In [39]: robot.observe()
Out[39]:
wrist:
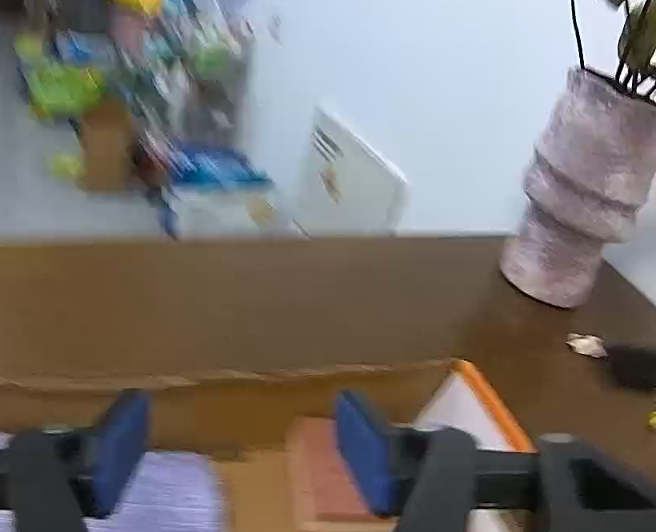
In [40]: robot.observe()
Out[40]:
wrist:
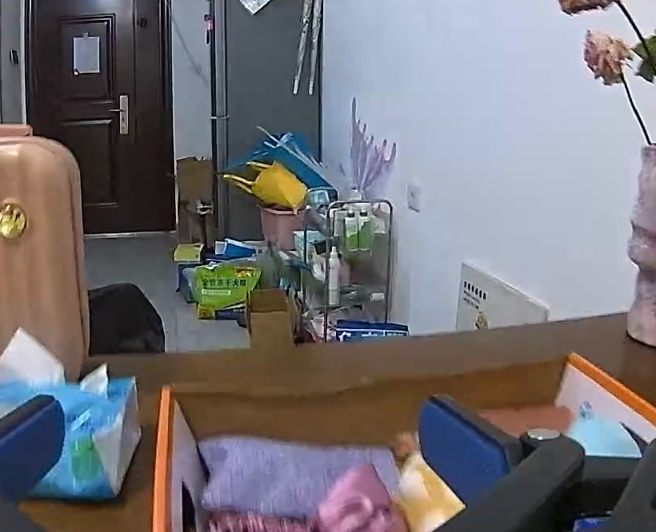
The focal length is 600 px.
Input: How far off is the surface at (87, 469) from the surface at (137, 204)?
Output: Estimated: 451.7 cm.
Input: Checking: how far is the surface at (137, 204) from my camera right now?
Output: It's 461.5 cm away.
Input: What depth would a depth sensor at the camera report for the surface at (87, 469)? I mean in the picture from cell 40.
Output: 35.7 cm or so.
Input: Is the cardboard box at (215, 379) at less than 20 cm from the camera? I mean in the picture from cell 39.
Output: no
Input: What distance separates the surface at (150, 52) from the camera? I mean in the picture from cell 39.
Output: Estimated at 210.5 cm.
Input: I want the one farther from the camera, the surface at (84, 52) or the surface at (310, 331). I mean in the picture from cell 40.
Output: That's the surface at (84, 52).
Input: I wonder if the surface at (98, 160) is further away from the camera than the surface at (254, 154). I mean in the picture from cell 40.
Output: yes
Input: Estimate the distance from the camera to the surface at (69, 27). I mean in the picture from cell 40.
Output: 412.5 cm or so.
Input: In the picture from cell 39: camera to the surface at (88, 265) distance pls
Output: It's roughly 46.8 cm from the lens.
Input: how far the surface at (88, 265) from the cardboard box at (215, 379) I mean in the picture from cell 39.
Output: approx 21.6 cm
